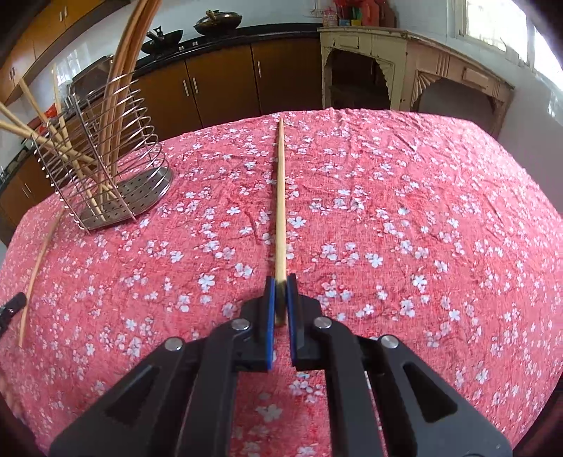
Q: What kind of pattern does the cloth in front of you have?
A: It has a pattern of small white flowers scattered all over it.
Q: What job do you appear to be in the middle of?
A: I seem to be handling a thin wooden stick, perhaps to put it in the wire basket or to take it out.
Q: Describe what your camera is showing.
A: A gripper is at a thin wooden stick above a table with a floral cloth, with a wire basket of sticks to the left and kitchen cabinets behind.
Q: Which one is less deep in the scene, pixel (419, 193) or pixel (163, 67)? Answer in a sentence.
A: I'd say pixel (419, 193).
